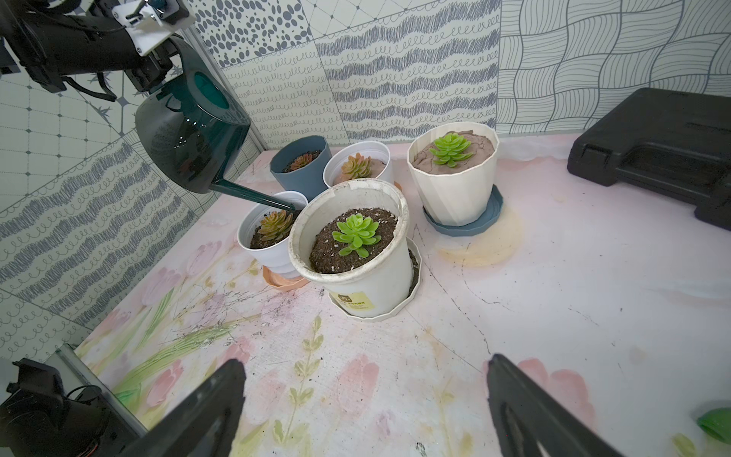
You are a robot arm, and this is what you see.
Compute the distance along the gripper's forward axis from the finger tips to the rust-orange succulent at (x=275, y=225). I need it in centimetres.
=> Roughly 33.0 centimetres.
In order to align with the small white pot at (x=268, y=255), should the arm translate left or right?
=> That's left.
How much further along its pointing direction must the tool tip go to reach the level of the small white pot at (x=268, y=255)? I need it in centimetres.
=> Looks like 27.7 centimetres.
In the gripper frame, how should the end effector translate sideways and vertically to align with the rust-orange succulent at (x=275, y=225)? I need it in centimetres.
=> Move 15.2 centimetres left and 11.1 centimetres down.
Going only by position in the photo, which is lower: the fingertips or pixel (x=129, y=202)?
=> The fingertips are lower in the photo.
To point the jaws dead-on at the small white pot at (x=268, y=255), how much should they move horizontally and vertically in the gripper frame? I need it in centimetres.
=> You'd move 15.0 centimetres left and 13.5 centimetres down.
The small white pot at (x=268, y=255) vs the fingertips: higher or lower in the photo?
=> In the photo, the small white pot at (x=268, y=255) appears higher than the fingertips.
